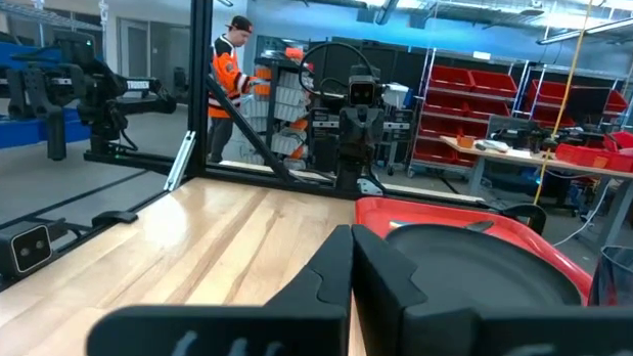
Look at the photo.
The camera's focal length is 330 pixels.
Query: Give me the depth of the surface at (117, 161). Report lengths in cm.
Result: ~75.9 centimetres
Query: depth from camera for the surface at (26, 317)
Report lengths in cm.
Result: ~30.0 centimetres
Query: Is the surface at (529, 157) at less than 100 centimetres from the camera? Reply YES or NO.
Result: NO
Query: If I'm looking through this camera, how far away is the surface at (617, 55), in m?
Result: ~4.124 metres
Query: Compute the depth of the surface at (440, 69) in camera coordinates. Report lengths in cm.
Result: ~353.7 centimetres
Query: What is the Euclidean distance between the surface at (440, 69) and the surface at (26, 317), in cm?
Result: ~383.5 centimetres
